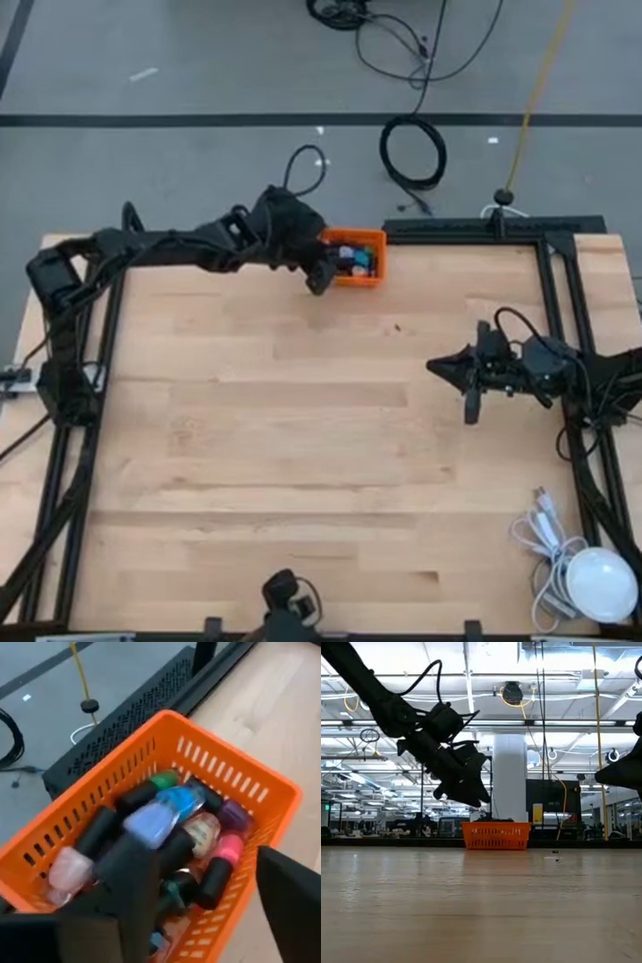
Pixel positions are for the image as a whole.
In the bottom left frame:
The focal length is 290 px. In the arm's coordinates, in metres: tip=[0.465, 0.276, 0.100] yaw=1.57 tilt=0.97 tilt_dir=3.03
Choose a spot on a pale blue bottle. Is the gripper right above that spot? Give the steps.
Pale blue bottle: at (151, 824)
Going straight down, the gripper lands at: (184, 900)
Gap right in the picture ~ -0.021 m
Gap up in the picture ~ 0.040 m
Picture right, in the arm's axes = (cos(yaw), sin(yaw)) = (cos(1.57), sin(1.57)) = (0.001, 1.000)
Picture up, in the arm's axes = (-sin(yaw), cos(yaw)) = (-1.000, 0.001)
Move = gap right * picture right + gap up * picture up = -0.021 * (0.001, 1.000) + 0.040 * (-1.000, 0.001) = (-0.040, -0.021) m
Target = tip + move = (0.465, 0.276) + (-0.040, -0.021) = (0.425, 0.255) m
Length of the move = sqrt((-0.040)**2 + (-0.021)**2) = 0.045 m
Lined up (within 0.02 m)? 0.045 >= 0.02, so no
